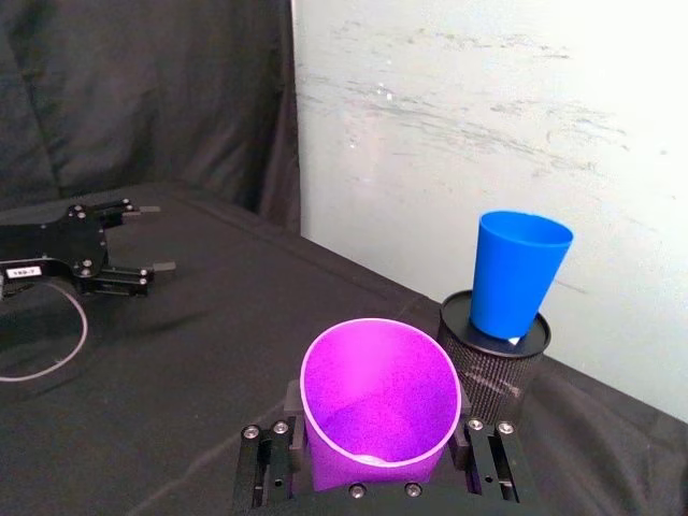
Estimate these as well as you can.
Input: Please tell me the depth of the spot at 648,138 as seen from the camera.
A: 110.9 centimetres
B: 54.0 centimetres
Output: B
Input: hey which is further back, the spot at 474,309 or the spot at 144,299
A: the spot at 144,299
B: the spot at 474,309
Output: A
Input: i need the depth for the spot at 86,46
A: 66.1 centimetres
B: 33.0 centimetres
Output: A
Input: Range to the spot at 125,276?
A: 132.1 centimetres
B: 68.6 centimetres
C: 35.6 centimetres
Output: C
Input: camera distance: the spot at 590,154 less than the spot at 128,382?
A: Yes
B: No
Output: B
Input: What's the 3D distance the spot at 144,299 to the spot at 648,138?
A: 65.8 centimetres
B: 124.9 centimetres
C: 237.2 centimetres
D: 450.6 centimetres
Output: A
